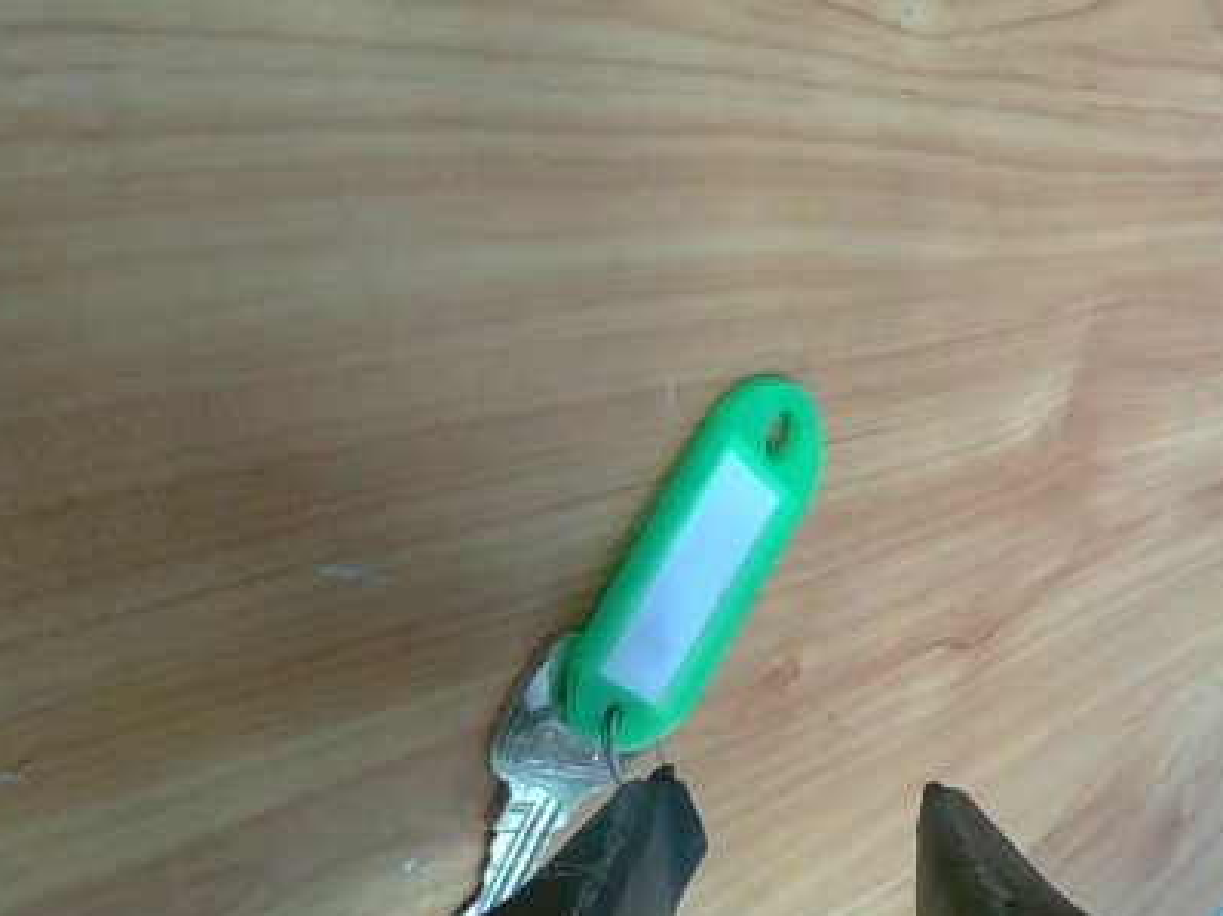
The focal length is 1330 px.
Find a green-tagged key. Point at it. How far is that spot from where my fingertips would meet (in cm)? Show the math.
Where the fingertips would meet: at (789, 805), depth: about 14.9 cm
Green-tagged key: at (639, 666), depth: about 15.4 cm
Ahead = object depth - fingertip depth = 15.4 - 14.9 = 0.5 cm
Right of the fingertips: about -1.7 cm
Down from the fingertips: about -1.6 cm
Distance = sqrt(ahead^2 + right^2 + down^2) = sqrt(0.5^2 + (-1.7)^2 + (-1.6)^2) = 2.4 cm
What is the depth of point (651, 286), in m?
0.13
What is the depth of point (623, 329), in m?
0.13
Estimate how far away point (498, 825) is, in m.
0.15
